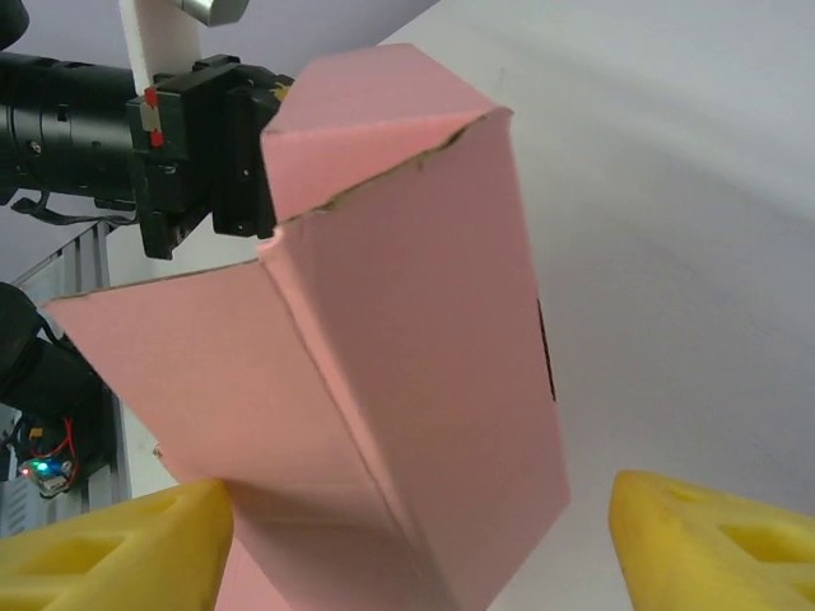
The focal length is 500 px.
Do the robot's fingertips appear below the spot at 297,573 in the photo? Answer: no
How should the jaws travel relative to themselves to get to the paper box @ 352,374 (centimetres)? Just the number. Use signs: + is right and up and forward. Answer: -1.0, 3.2, -0.7
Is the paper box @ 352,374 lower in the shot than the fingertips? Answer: no
